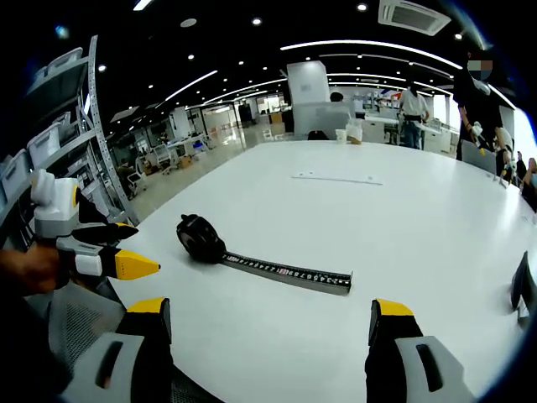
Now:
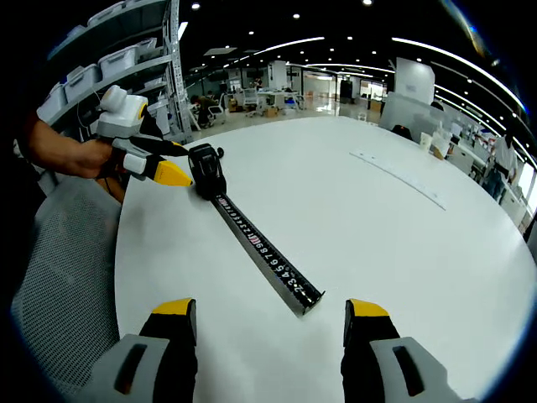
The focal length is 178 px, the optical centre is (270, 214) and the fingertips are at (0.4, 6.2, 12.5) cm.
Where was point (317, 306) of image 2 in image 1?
[351, 284]
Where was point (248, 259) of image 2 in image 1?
[287, 285]
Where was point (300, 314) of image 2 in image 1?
[346, 293]
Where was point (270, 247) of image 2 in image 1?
[299, 269]
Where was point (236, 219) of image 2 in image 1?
[256, 266]
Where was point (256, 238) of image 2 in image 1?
[283, 270]
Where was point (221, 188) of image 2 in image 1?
[221, 249]
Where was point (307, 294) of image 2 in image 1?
[343, 280]
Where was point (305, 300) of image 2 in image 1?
[344, 283]
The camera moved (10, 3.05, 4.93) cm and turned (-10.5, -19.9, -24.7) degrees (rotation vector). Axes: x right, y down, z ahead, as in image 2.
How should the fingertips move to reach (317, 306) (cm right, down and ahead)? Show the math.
In image 1: (351, 284)
Lens distortion: noticeable, but triangulation still works here
Without the rotation = (351, 284) rotated by (10.5, 19.9, 24.7) degrees = (391, 304)
Parallax in x = 391 - 317 = 74 px
Pixels from centre = 391 - 270 = 121 px
Depth = (focal length * move right - pixels from centre * move ahead) / parallax = (178 * 10 - 121 * 4.93) / 74 = (1780 - 596.53) / 74 = 1183.47 / 74 = 16.0 cm
Right of the camera ≈ 4.8 cm
Down from the camera ≈ 9.5 cm
From the fingertips = (right, down, depth) - fingertips = (4.8, 9.5, 16.0) - (0.4, 6.2, 12.5) = (4.4, 3.3, 3.5) cm
If I closed now, would that point be between the fingertips? no
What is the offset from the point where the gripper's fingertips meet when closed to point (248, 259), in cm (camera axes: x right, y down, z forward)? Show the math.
In image 1: (287, 285)
Lens distortion: small
Without the rotation = (287, 285) rotated by (10.5, 19.9, 24.7) degrees = (323, 267)
Parallax in x = 323 - 248 = 75 px
Pixels from centre = 323 - 270 = 53 px
Depth = (focal length * move right - pixels from centre * move ahead) / parallax = (178 * 10 - 53 * 4.93) / 75 = (1780 - 261.29) / 75 = 1518.71 / 75 = 20.2 cm
Right of the camera = (x - centre x) * depth / focal length = (248 - 270) * 20.2 / 178 = -2.5 cm
Down from the camera = (y - centre y) * depth / focal length = (259 - 214) * 20.2 / 178 = 5.1 cm
From the fingertips = (right, down, depth) - fingertips = (-2.5, 5.1, 20.2) - (0.4, 6.2, 12.5) = (-2.9, -1.1, 7.7) cm
If I closed now, would that point be between the fingertips? no
